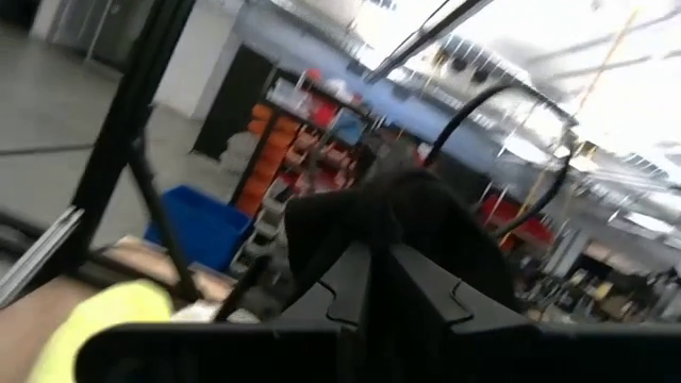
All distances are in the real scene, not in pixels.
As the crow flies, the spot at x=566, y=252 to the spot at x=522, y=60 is 8ft.
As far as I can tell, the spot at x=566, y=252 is 14ft from the camera.
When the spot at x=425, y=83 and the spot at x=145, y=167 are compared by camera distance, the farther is the spot at x=425, y=83.
